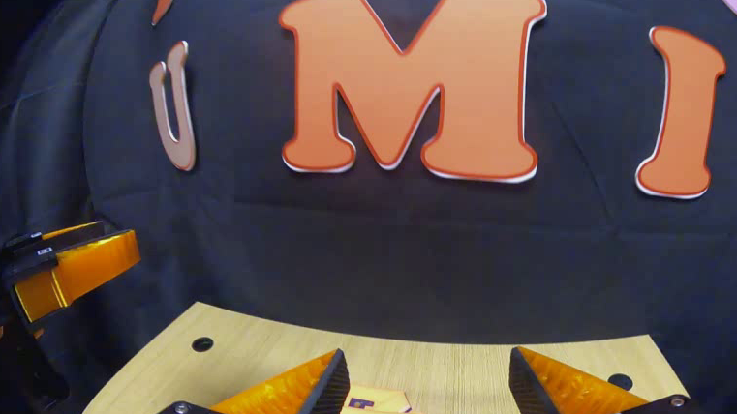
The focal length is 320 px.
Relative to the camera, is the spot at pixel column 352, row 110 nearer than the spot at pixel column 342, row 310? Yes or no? Yes
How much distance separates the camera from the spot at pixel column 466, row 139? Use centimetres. Looking through the camera, the spot at pixel column 466, row 139 is about 37.1 centimeters away.
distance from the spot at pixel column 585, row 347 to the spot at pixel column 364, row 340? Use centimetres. The Euclidean distance from the spot at pixel column 585, row 347 to the spot at pixel column 364, row 340 measures 45.4 centimeters.
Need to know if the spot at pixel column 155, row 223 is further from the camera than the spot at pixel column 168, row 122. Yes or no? Yes
